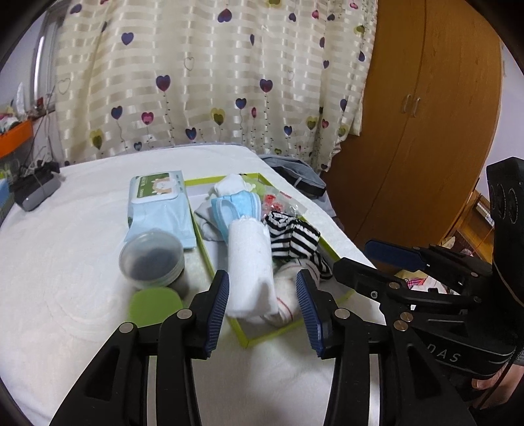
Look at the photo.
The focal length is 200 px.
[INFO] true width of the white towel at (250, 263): 1.6 inches.
